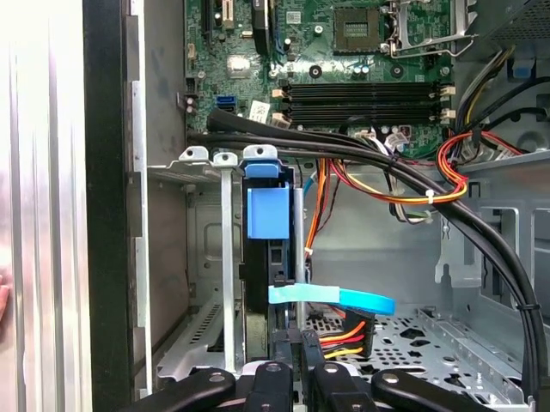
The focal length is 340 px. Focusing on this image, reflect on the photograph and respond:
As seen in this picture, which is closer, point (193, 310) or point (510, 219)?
point (510, 219)

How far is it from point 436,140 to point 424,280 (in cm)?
13.5

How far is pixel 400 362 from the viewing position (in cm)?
23.1

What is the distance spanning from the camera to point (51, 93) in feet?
1.100

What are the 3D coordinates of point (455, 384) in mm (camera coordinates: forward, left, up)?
(207, -111, -108)

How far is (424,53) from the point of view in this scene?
11.83 inches

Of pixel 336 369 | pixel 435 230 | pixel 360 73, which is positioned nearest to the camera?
pixel 336 369

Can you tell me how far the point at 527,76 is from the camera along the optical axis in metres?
0.316

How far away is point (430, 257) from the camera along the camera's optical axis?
331 mm

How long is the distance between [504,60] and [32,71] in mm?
447

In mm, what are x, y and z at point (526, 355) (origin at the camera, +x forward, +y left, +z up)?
(193, -144, -84)

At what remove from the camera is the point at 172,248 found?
0.914ft

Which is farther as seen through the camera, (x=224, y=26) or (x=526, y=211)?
(x=224, y=26)

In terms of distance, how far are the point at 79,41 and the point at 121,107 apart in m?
0.244

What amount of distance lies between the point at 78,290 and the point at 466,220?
0.353 m

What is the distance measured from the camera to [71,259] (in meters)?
0.338

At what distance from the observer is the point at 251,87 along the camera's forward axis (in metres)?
0.313

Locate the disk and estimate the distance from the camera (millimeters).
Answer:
[263,226], 174 millimeters
